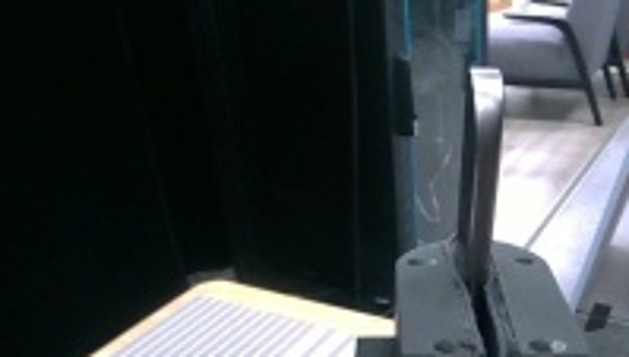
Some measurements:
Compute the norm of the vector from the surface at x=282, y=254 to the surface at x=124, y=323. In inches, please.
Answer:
It's about 16.1 in.
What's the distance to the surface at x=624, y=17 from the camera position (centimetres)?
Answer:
It's 344.4 cm away.
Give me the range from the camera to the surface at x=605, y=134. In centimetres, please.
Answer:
310.1 cm, roughly.
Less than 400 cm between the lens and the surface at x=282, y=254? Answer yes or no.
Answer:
yes
